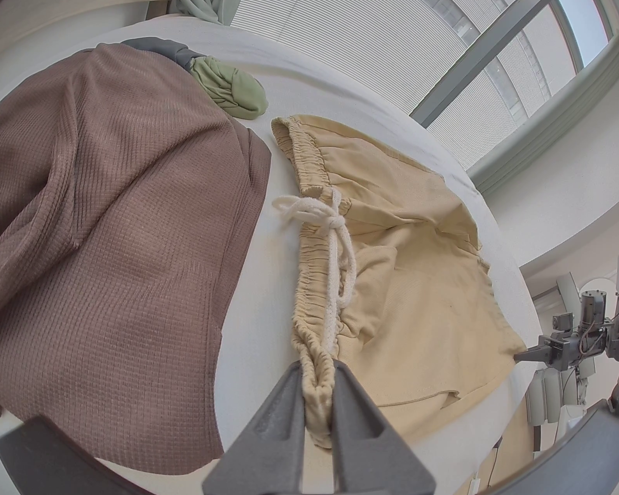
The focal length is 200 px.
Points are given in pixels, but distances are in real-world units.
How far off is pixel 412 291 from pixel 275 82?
0.443 meters

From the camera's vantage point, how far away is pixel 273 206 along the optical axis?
183 millimetres

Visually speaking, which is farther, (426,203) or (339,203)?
(426,203)

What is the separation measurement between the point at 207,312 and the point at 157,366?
39 mm

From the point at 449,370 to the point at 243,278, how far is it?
0.739 feet

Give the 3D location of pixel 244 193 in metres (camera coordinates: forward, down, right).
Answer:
(0.164, -0.046, -0.055)

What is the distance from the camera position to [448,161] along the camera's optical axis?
0.858 m

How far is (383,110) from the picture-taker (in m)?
0.670

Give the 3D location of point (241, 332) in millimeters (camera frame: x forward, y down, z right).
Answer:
(119, 54, -44)

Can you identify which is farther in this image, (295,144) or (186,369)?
(295,144)

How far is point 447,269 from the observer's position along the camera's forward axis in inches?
10.34

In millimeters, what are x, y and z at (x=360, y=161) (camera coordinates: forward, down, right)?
(210, -95, 56)

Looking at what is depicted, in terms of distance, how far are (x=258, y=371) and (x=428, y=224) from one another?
0.742ft

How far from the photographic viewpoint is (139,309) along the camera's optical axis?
0.079 metres

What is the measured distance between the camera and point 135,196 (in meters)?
0.098

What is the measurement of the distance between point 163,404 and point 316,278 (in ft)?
0.351

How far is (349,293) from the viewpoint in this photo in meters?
0.117

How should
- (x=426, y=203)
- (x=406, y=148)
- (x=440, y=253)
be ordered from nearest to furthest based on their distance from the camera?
(x=426, y=203), (x=440, y=253), (x=406, y=148)

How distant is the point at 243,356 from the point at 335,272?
0.077 metres

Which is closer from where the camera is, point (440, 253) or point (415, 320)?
point (415, 320)

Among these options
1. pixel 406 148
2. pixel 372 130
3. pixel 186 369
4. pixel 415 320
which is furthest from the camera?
pixel 406 148

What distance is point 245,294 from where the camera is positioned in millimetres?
135

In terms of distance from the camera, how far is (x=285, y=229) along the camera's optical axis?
0.178 metres
